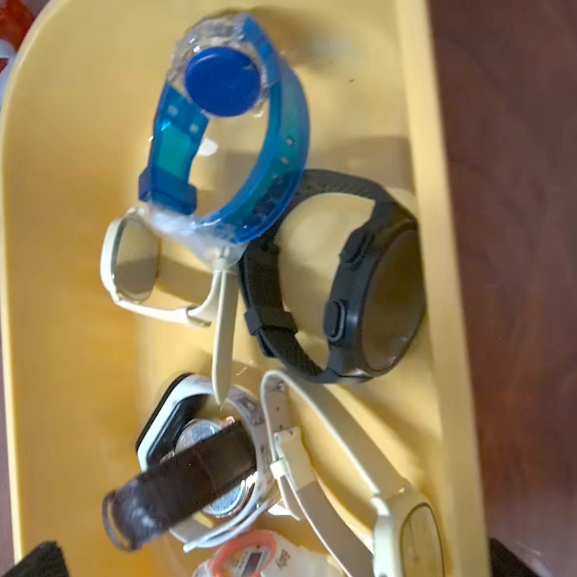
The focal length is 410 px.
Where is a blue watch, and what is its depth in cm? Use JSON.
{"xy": [230, 71], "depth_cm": 14.3}
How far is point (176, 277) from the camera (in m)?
0.186
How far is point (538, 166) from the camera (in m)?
0.124
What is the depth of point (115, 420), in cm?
19.6
